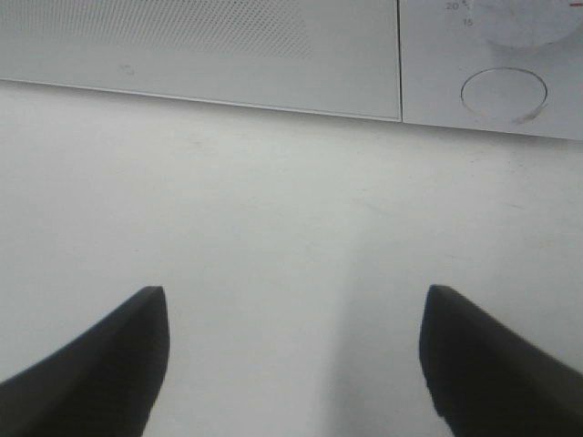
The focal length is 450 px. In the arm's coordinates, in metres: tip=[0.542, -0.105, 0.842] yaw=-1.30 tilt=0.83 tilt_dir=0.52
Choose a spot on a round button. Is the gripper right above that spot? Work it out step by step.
Round button: pixel (508, 95)
Spot straight below the gripper: (345, 358)
Offset right in the image: about 0.086 m
Offset up in the image: about 0.111 m
Image right, in the arm's axes = (cos(yaw), sin(yaw)) = (cos(-1.30), sin(-1.30)) = (0.267, -0.964)
Image up, in the arm's axes = (-sin(yaw), cos(yaw)) = (0.964, 0.267)
Move = offset right * image right + offset up * image up = 0.086 * (0.267, -0.964) + 0.111 * (0.964, 0.267) = (0.130, -0.053) m
New position = tip + move = (0.542, -0.105) + (0.130, -0.053) = (0.672, -0.158) m
Distance to move = sqrt(0.130^2 + (-0.053)^2) = 0.140 m
Lined up (within 0.02 m)? 0.140 >= 0.02, so no
